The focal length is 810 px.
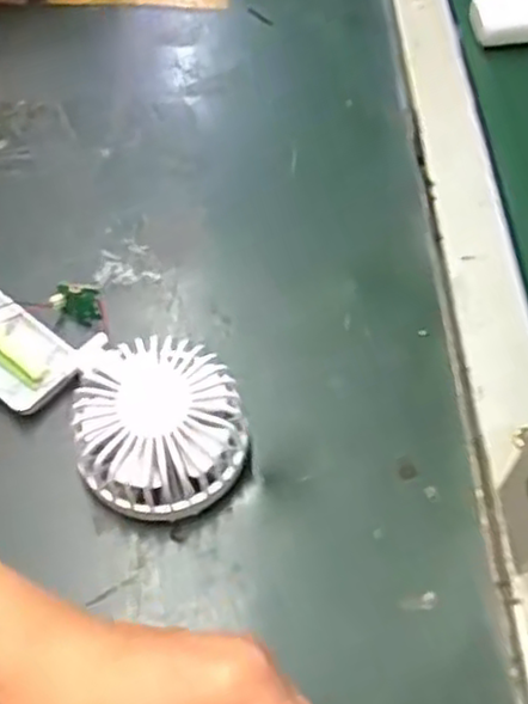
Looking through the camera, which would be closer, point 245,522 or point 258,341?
point 245,522

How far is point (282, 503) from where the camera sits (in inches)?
16.13

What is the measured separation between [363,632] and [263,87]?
37.2 cm

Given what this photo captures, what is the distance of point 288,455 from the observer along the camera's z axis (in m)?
0.42

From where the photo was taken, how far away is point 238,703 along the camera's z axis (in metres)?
0.28

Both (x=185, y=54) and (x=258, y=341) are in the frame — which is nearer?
(x=258, y=341)

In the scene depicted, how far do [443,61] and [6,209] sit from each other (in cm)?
32.7

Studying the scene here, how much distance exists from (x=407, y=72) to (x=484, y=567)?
348 millimetres

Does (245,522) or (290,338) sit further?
(290,338)

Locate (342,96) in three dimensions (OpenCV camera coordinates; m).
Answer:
(0.055, -0.180, 0.557)

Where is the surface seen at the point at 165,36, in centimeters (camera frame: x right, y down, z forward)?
(-7.6, -24.4, 60.1)

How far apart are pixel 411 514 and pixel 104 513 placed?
0.15 meters

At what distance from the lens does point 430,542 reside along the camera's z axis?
40.2 cm

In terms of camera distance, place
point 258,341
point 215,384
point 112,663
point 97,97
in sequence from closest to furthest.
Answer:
point 112,663
point 215,384
point 258,341
point 97,97

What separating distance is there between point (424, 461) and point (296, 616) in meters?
0.10

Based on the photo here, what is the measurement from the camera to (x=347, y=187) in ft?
1.69

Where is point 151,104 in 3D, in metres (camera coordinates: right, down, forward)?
(-0.081, -0.178, 0.563)

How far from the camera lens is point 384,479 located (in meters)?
0.42

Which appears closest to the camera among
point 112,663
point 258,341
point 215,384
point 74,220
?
point 112,663

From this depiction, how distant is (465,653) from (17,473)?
0.23m

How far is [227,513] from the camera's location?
0.41m

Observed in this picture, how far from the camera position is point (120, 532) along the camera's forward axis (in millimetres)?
404

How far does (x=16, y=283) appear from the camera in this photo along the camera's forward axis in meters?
0.48
